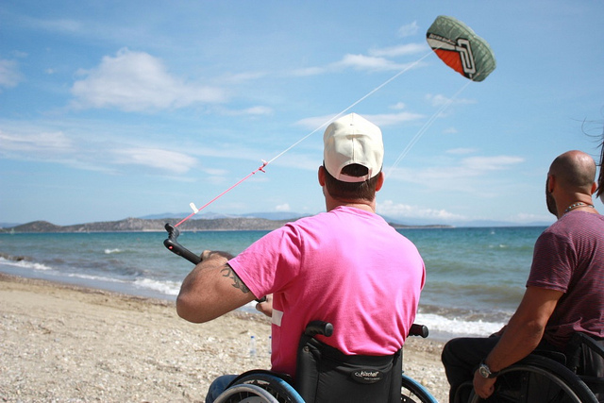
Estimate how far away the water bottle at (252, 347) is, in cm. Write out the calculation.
Opposite edges: (253, 335), (253, 357)
Physical span: about 27.0 cm
Span in pixels = 357 - 335 = 22 px
Focal length: about 500 px
Depth = focal length * physical span / span in pixels = 500 * 27.0 / 22 = 613.6 cm
